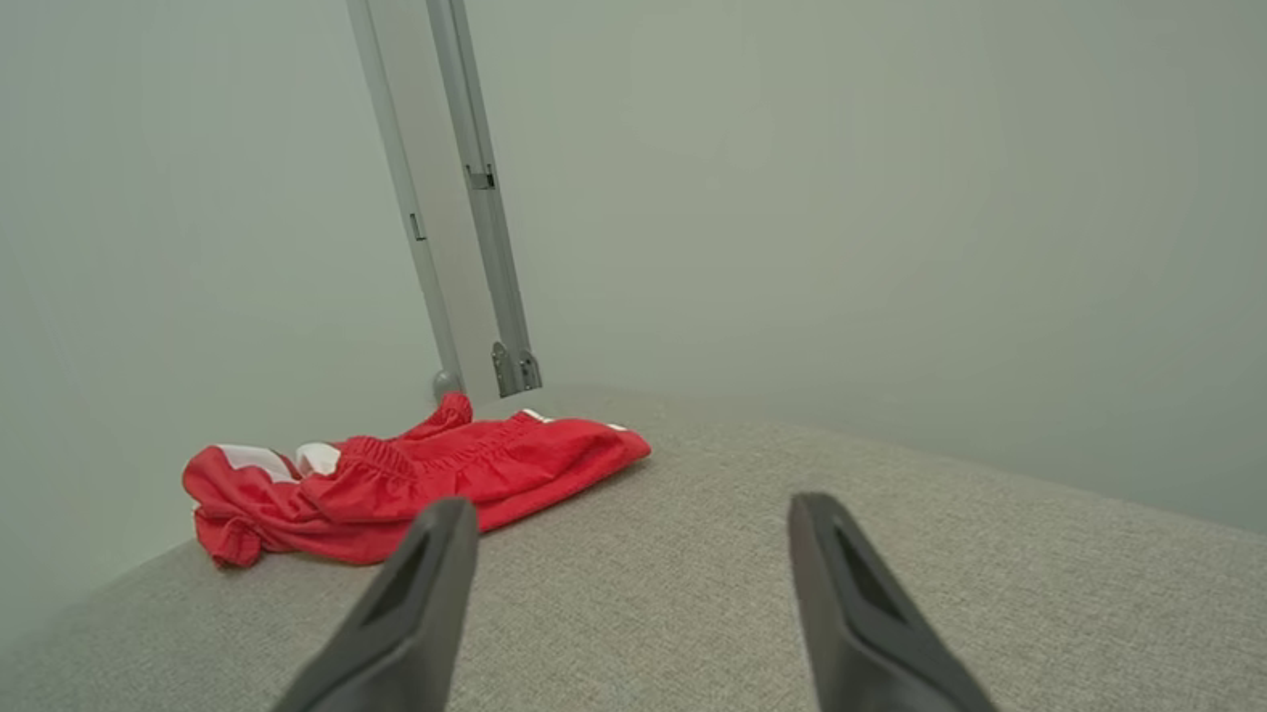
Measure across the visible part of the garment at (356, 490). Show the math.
Real size ≈ 26.3 cm
Endpoints: (195, 527), (628, 429)
Size in the image = √((628 − 195)² + (527 − 429)²) = 444 px
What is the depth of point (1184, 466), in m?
0.60
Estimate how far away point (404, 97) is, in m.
0.92
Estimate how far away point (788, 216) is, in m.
0.74
